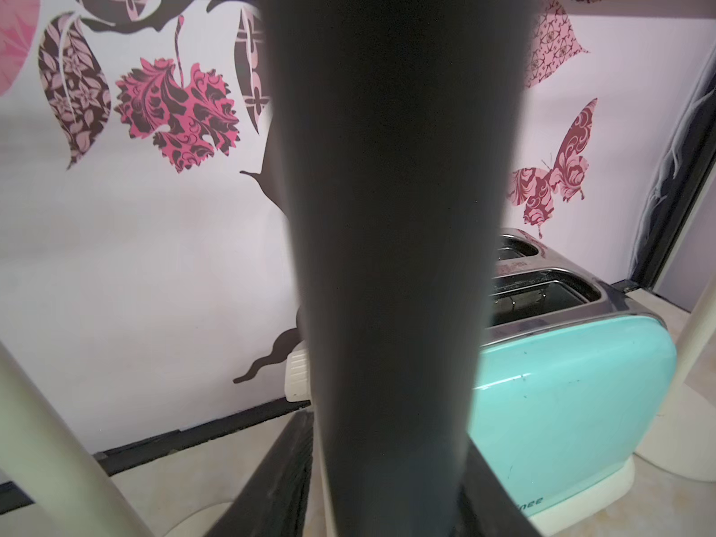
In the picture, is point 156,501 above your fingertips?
No.
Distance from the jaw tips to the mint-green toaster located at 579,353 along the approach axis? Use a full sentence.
Along the gripper's pointing direction, the mint-green toaster located at 579,353 lies ahead of the fingertips by 6.7 cm.
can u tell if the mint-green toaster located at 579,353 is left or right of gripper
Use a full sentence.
The mint-green toaster located at 579,353 is positioned to the gripper's right.
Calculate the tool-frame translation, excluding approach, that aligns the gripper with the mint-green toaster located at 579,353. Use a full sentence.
To center the mint-green toaster located at 579,353 on the tool axis, the gripper moves 12.0 cm right and 3.5 cm down.
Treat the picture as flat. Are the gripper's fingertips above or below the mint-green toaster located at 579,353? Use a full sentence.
The gripper's fingertips appear below the mint-green toaster located at 579,353 in the picture.
